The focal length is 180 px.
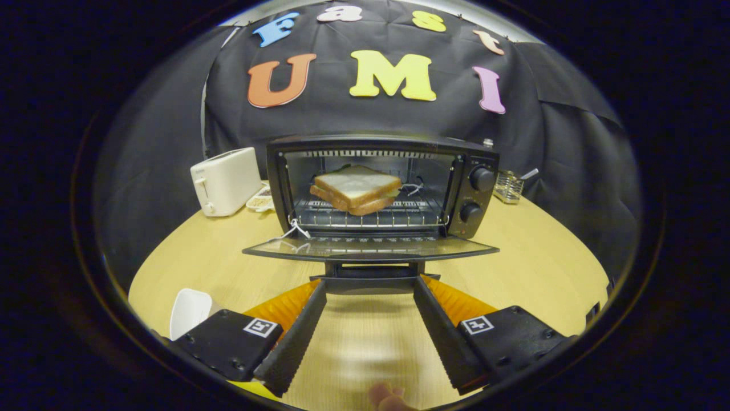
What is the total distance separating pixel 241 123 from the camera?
535 millimetres

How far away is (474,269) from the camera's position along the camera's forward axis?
237 millimetres

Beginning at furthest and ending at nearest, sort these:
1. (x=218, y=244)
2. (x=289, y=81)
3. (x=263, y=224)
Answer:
(x=289, y=81) → (x=263, y=224) → (x=218, y=244)

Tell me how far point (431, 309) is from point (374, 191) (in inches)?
10.94

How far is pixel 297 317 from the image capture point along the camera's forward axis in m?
0.081

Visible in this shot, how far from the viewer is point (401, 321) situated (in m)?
0.166

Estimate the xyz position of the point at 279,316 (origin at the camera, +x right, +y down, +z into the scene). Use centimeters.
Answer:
(-5.3, 7.2, 7.8)

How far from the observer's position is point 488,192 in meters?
0.236

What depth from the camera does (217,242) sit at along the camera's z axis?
0.267 meters

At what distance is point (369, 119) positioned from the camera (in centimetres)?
60.3

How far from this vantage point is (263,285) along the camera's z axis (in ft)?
0.654

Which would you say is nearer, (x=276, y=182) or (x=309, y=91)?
(x=276, y=182)

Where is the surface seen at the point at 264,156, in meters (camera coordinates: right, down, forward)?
(-0.419, -0.235, 0.616)

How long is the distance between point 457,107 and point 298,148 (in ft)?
2.319

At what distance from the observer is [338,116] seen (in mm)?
589

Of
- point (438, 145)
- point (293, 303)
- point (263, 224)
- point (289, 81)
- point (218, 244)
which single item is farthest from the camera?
point (289, 81)

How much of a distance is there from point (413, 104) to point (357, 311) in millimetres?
743

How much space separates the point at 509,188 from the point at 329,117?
67.8cm

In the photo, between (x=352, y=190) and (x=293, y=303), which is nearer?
(x=293, y=303)

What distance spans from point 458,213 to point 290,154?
0.257m

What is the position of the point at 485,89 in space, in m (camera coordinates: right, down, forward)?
(0.525, -0.619, 0.525)

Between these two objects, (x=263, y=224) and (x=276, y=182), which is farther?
(x=263, y=224)

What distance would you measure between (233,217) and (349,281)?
1.282ft
